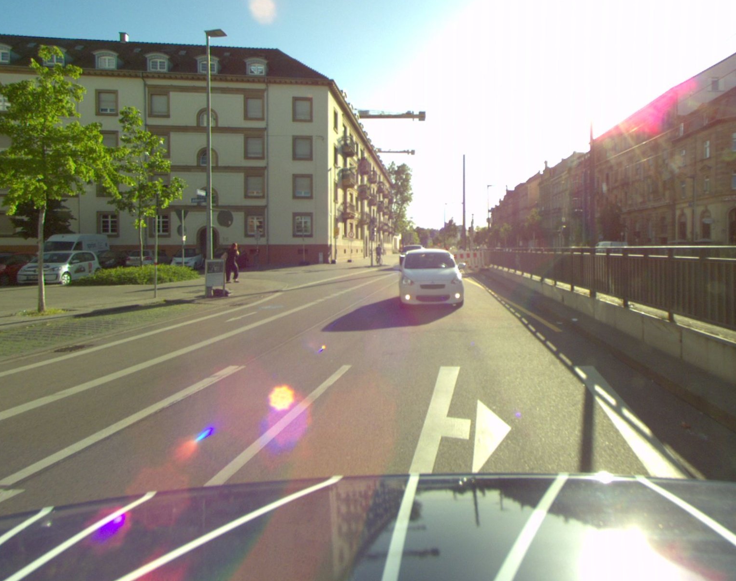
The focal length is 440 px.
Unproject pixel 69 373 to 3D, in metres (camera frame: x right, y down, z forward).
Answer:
(-4.47, 1.22, 7.37)

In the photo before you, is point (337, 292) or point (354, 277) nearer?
point (337, 292)

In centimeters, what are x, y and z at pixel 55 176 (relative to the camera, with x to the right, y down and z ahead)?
(-729, -275, 1108)

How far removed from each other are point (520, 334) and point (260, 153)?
32.7 m

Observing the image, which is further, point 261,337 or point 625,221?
point 625,221

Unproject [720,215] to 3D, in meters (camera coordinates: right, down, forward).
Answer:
(33.23, -6.93, 37.45)

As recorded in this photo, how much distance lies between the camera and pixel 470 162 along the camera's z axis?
1514 inches

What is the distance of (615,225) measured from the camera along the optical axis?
51.5m

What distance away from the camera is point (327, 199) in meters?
36.5

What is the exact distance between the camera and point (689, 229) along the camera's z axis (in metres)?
42.7

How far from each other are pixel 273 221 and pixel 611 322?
3242 cm

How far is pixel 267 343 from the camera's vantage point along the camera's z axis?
8652 mm

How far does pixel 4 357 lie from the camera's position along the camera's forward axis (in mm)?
8457

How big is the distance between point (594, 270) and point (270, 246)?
103ft

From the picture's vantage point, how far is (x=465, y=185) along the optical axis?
1526 inches

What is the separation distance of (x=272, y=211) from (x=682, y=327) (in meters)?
34.2

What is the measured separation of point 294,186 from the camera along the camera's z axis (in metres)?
36.4

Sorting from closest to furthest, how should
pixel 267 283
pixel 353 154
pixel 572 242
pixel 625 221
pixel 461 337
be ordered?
pixel 461 337, pixel 267 283, pixel 353 154, pixel 625 221, pixel 572 242

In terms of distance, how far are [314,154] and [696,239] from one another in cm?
3841

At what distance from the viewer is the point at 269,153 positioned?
118 ft

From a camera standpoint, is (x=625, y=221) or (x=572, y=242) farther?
(x=572, y=242)

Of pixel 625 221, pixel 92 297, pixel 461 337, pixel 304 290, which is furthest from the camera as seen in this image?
pixel 625 221

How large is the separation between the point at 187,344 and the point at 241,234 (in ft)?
95.5
